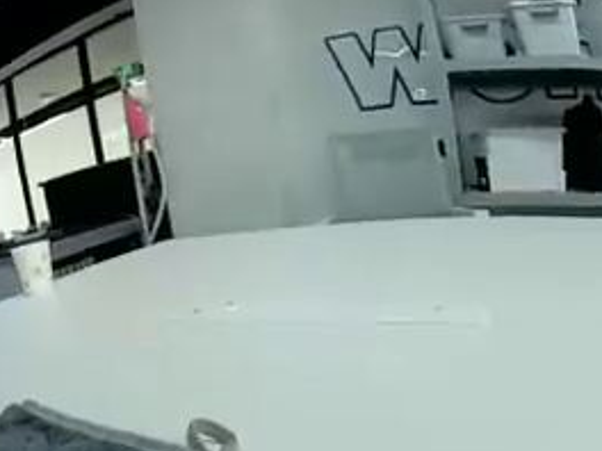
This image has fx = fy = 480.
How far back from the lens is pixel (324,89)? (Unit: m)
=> 2.65 meters
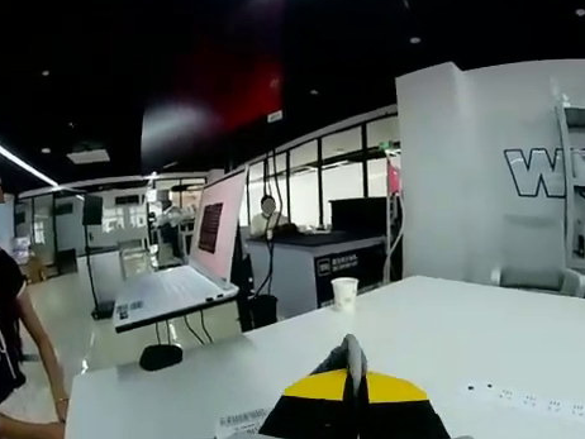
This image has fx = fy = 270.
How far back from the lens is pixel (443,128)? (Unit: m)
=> 2.14 meters
